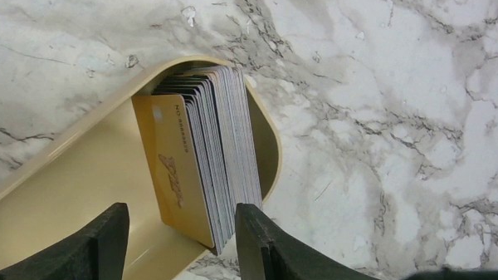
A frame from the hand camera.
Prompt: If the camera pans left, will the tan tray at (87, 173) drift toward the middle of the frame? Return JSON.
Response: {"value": "yes"}

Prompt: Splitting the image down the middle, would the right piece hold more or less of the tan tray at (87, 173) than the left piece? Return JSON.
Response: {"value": "less"}

